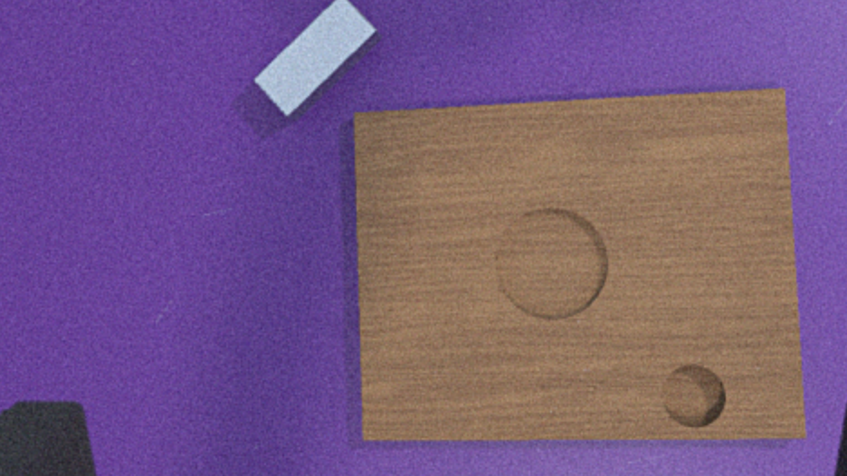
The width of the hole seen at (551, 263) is 2 inches.
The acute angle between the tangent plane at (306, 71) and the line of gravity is 90°.
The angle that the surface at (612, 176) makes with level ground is 0°.
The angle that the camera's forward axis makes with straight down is 9°.
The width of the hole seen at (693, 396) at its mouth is 1 inch.
